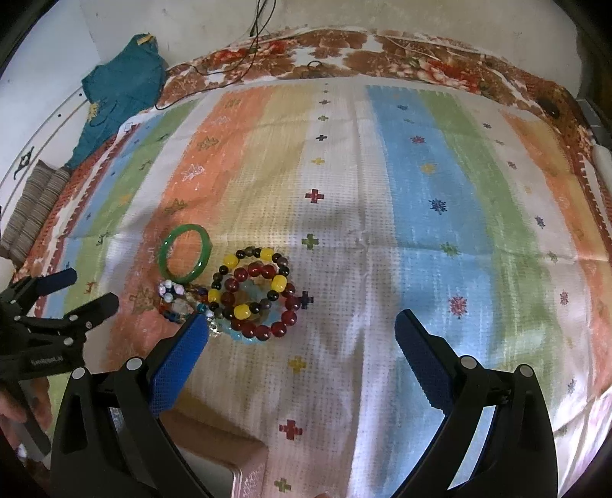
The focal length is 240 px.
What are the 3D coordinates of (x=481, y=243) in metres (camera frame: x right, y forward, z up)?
(0.192, 0.204, 0.008)

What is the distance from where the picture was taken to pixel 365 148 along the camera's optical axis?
28.7 cm

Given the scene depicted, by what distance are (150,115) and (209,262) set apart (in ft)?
1.99

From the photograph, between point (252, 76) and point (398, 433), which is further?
point (252, 76)

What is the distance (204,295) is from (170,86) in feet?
2.49

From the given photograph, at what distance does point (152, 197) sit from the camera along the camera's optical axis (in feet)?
0.99

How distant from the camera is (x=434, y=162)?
0.27 meters

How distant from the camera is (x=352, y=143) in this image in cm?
29.4

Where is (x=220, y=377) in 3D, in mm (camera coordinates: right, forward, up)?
(-76, 179, -114)

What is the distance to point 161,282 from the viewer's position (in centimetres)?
23.4

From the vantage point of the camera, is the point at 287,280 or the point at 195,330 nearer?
the point at 195,330

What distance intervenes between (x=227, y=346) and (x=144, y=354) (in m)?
0.10

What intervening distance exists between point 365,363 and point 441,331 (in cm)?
7.3

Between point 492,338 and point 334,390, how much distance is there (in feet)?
0.52

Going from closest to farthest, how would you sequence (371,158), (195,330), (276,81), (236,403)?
(195,330)
(236,403)
(371,158)
(276,81)

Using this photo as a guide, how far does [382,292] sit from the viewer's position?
0.643 ft

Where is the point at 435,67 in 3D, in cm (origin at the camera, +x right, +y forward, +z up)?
(34.6, 40.8, 48.4)

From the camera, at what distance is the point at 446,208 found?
9.06 inches

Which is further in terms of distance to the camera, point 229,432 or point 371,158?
point 371,158

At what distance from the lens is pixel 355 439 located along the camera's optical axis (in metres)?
0.14

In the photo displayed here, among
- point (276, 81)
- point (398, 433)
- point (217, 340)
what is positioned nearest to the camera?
point (398, 433)

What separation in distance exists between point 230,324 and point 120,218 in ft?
0.91

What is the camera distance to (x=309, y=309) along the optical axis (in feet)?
0.65
